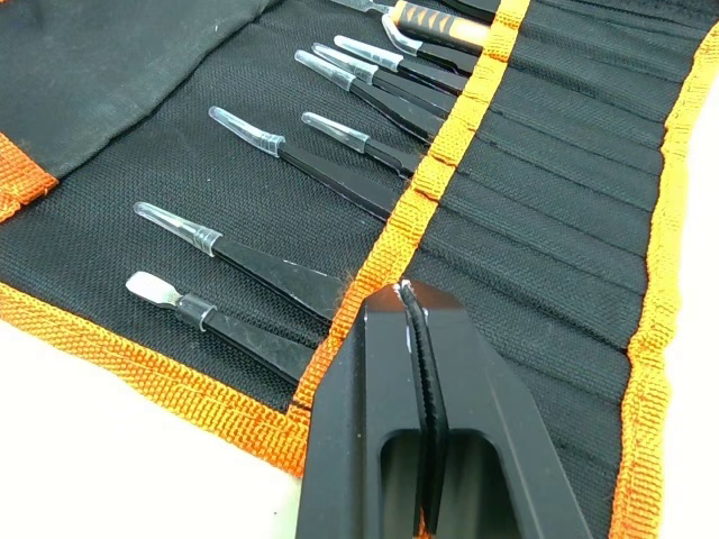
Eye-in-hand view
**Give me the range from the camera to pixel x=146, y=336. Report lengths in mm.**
Depth: 101 mm.

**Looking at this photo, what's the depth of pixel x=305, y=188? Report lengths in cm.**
It's 12.3 cm away.

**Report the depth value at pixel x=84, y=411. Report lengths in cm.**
About 9.5 cm from the camera.

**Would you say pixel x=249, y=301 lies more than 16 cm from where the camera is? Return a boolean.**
False

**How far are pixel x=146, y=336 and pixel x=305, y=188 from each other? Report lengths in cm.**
Somewhere around 5.6 cm.

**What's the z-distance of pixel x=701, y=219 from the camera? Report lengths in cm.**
The camera is 12.5 cm from pixel x=701, y=219.

